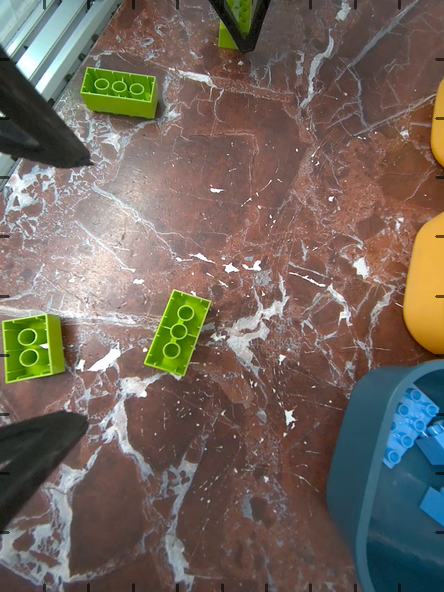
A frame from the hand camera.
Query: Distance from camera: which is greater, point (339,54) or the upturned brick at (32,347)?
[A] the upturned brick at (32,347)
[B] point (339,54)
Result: [B] point (339,54)
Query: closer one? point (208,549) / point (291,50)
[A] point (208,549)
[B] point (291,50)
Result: [A] point (208,549)
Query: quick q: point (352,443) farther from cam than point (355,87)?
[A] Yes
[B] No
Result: [B] No
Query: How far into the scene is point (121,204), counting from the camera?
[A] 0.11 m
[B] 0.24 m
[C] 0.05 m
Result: [B] 0.24 m
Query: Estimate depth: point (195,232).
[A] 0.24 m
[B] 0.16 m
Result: [A] 0.24 m
